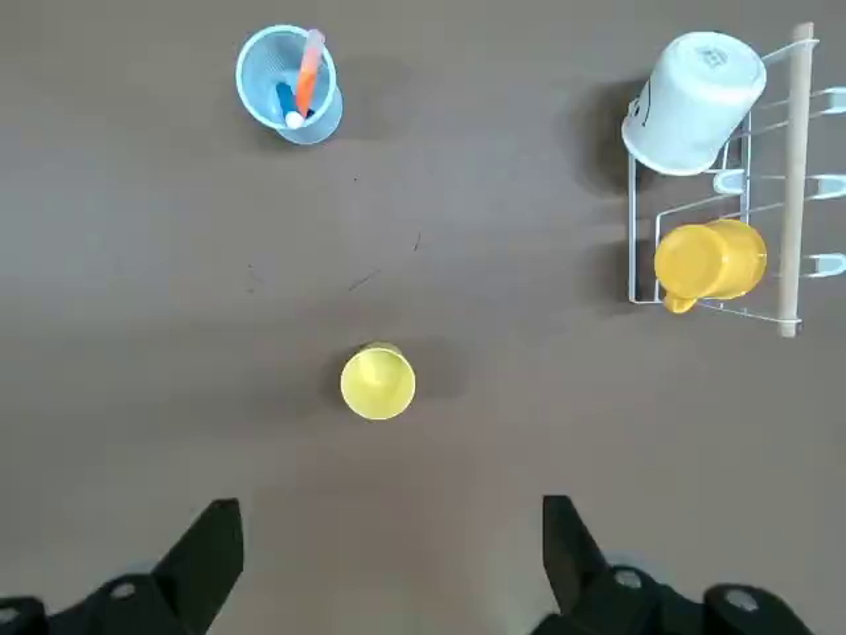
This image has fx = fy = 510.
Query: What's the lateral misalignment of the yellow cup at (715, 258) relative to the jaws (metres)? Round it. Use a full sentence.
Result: The side offset from the fingertips to the yellow cup at (715, 258) works out to 0.25 m right.
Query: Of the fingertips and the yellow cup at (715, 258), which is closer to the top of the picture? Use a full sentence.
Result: The yellow cup at (715, 258) is closer to the top edge than the fingertips.
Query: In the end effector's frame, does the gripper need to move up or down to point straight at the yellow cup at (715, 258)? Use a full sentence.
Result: For pointing at the yellow cup at (715, 258), the required vertical shift in the gripper's frame is up.
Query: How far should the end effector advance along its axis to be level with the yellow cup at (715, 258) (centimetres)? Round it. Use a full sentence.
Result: Ignoring sideways offset, the yellow cup at (715, 258) is ahead of the fingertips along the gripper's axis by 28 cm.
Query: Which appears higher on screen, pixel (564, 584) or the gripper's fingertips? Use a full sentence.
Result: In the image, the gripper's fingertips appear higher than pixel (564, 584).
